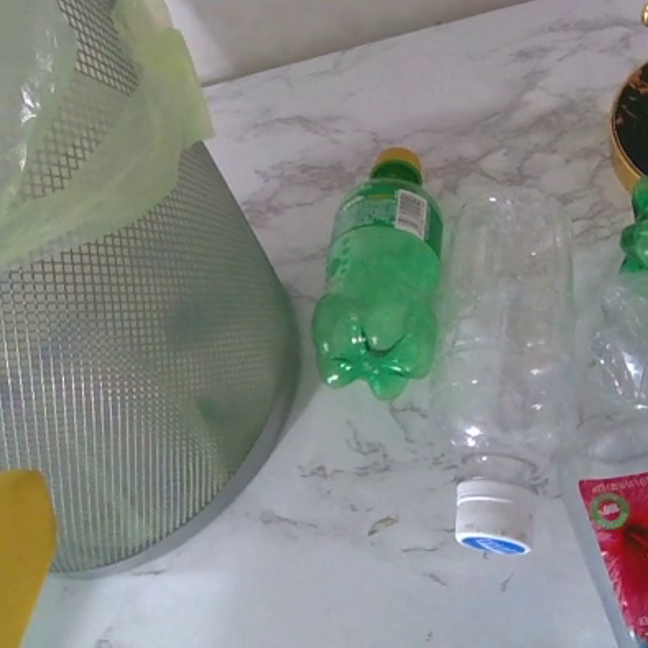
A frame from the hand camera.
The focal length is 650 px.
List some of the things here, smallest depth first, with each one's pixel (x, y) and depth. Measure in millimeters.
- clear plastic bottle: [502, 384], 284 mm
- green plastic bottle: [374, 321], 297 mm

